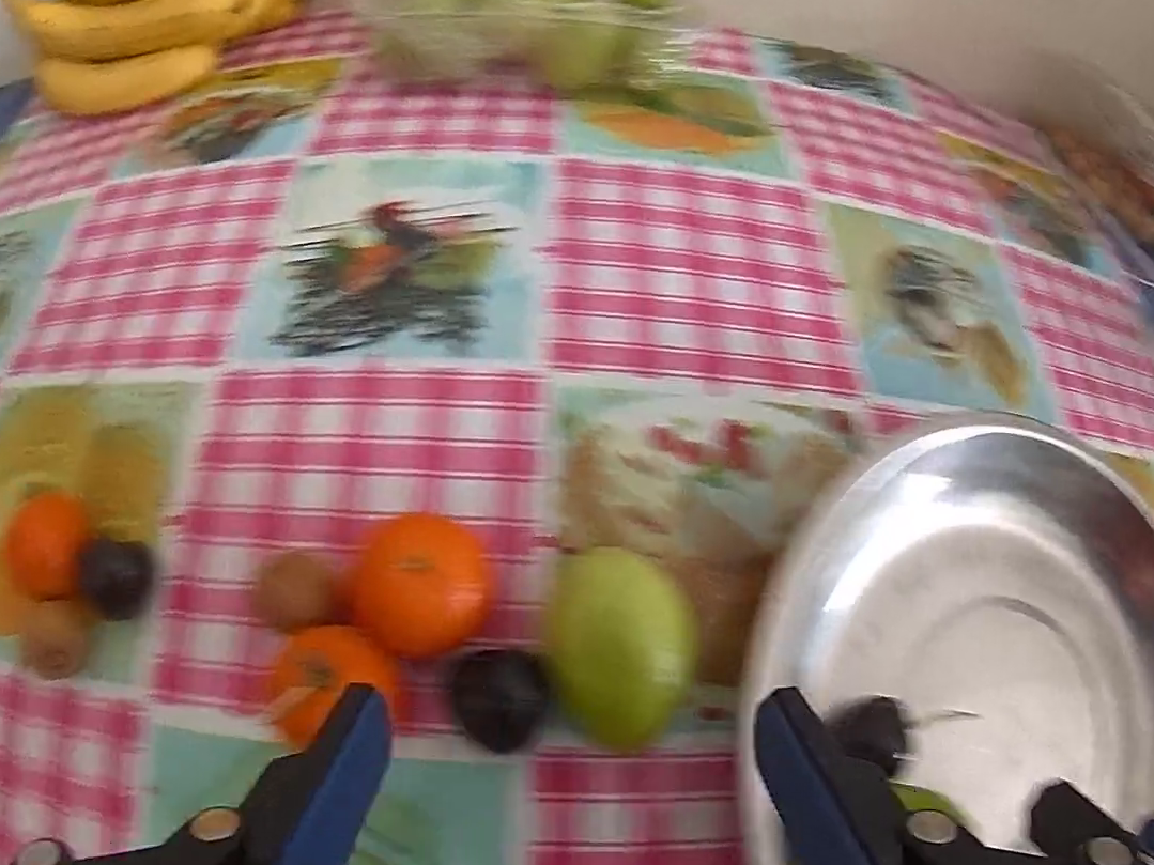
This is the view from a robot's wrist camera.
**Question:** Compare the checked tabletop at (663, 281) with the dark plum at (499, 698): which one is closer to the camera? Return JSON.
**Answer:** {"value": "dark plum"}

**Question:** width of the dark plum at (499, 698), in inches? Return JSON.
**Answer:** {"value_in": 1.1}

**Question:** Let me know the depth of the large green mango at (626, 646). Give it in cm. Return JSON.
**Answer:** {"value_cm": 16.0}

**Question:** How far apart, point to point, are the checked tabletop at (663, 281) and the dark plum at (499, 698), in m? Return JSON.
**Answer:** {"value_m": 0.173}

